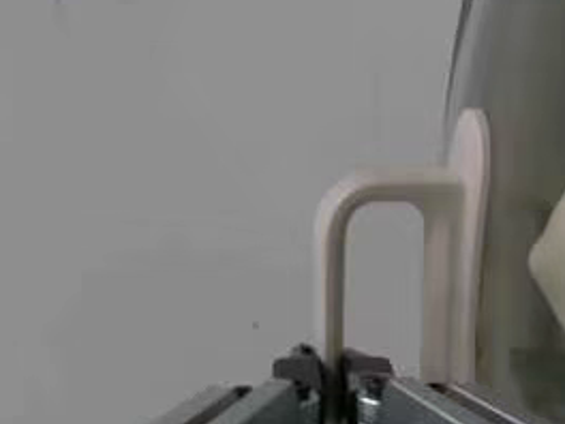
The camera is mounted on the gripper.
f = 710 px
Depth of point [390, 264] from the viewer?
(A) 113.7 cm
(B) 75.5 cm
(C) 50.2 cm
C
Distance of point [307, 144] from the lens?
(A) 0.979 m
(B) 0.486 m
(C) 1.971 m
B
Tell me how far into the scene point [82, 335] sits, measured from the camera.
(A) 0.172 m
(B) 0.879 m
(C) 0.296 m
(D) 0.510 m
D
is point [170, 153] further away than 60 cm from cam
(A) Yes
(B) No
B
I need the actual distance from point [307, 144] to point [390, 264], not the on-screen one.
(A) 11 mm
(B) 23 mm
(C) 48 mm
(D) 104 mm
D
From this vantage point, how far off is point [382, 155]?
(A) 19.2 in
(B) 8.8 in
A
